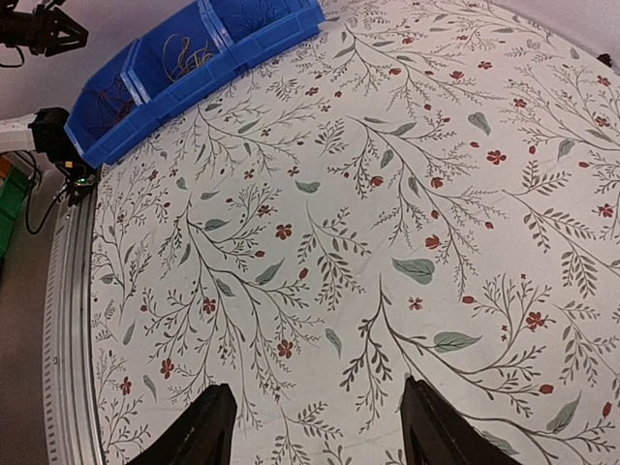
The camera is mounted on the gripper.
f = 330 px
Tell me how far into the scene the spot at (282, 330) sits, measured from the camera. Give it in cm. 24.8 cm
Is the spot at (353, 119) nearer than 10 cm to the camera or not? no
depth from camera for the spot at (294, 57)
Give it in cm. 45.0 cm
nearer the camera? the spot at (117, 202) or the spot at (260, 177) the spot at (260, 177)
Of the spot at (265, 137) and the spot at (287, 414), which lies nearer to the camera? the spot at (287, 414)
